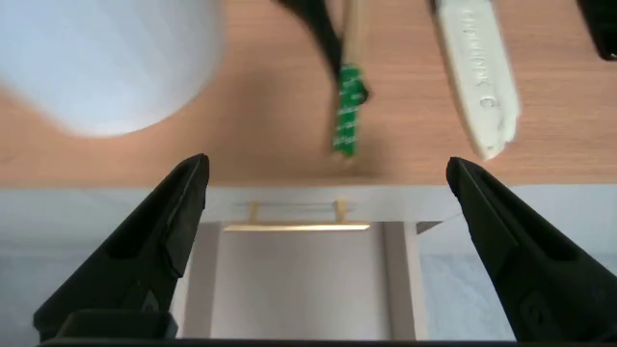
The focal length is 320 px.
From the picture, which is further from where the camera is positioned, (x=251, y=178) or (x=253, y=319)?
(x=253, y=319)

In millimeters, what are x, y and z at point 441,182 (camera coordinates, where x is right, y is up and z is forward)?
(89, -6, 208)

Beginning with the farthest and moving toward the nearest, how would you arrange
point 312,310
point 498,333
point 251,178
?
point 498,333 > point 312,310 > point 251,178

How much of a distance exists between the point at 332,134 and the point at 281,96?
4.8cm

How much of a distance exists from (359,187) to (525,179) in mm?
113

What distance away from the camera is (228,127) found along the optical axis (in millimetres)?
225

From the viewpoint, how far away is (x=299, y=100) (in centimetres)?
23.2

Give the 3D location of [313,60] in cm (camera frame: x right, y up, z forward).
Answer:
(0.6, 8.7, 24.4)

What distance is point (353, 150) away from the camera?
216 mm

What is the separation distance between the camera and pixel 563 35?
0.824 feet

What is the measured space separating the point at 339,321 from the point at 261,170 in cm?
43.3

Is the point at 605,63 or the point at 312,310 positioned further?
the point at 312,310

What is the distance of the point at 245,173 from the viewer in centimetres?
21.3

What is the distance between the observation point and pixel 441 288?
33.55 inches

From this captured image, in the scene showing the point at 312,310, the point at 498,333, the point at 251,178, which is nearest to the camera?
the point at 251,178

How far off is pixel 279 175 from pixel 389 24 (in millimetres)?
145

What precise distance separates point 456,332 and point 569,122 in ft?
2.65

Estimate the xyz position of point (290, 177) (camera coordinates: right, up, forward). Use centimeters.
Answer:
(-1.0, -0.3, 21.2)

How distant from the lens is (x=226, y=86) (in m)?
0.24

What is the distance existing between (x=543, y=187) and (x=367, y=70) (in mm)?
148

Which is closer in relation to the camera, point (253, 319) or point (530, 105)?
point (530, 105)

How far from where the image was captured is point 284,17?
25.4cm

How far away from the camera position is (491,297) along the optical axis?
0.85m
